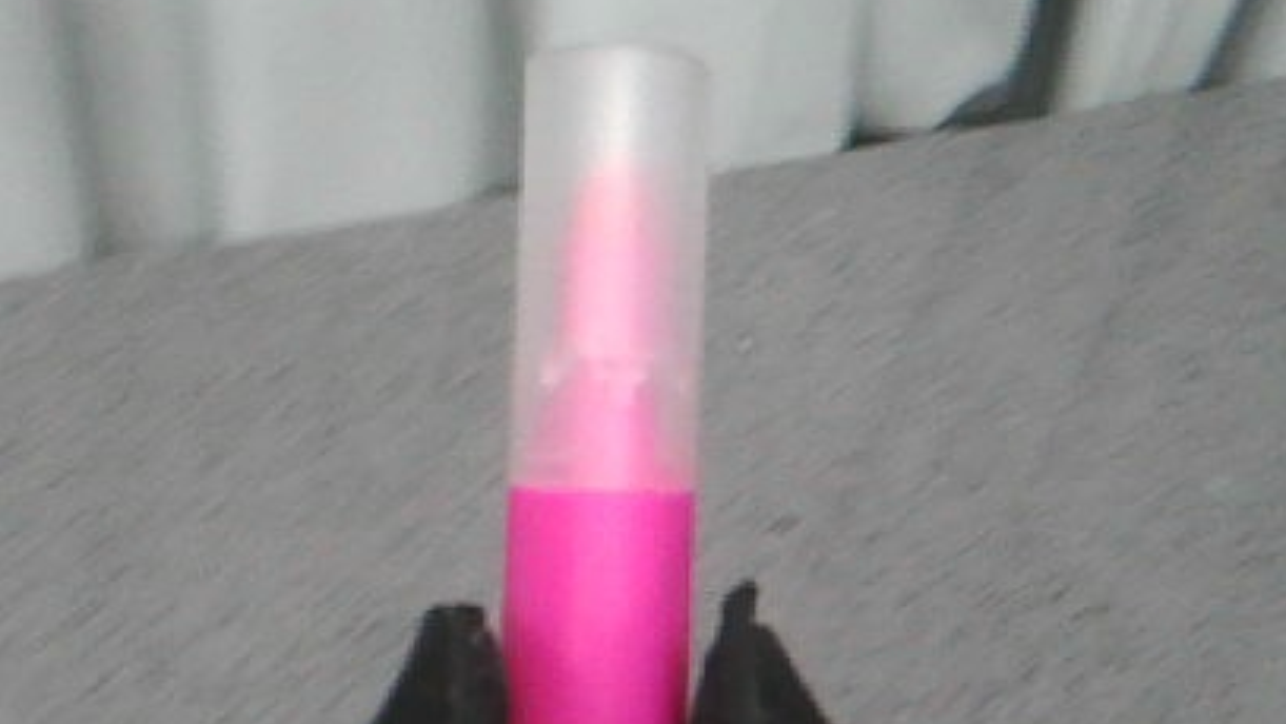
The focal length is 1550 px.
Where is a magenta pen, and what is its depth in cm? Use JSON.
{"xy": [598, 643], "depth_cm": 10.7}
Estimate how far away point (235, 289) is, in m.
0.504
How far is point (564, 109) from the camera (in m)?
0.117
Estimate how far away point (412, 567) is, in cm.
42.7
